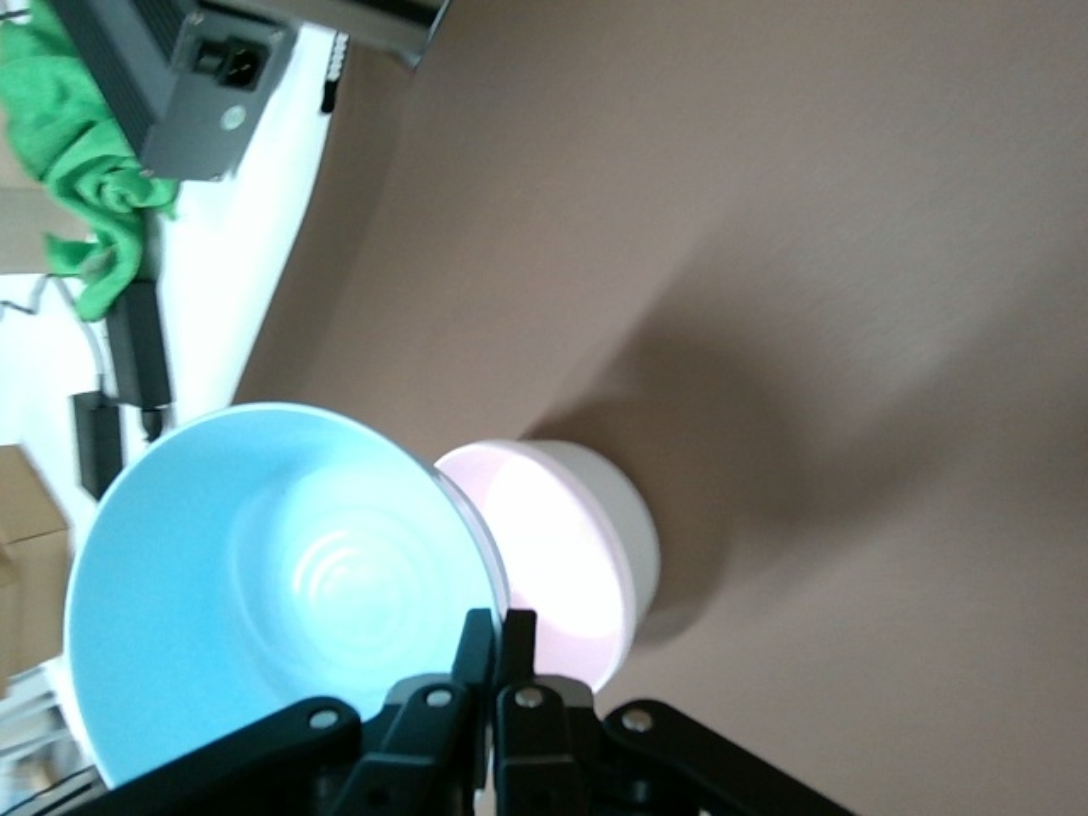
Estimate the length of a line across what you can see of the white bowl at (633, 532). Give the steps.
Actual span ≈ 9.4 cm
Edge pixels: (520, 443), (626, 656)
Span in pixels = √((626 − 520)² + (656 − 443)²) = 238 px
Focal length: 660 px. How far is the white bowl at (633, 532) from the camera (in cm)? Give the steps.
Depth = focal length × actual span ÷ span in pixels = 660 × 9.4 ÷ 238 = 26.1 cm
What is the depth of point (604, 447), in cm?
30.4
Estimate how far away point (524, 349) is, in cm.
32.1
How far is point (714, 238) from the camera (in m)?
0.25
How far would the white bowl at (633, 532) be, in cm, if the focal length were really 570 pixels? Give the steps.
Depth = focal length × actual span ÷ span in pixels = 570 × 9.4 ÷ 238 = 22.5 cm
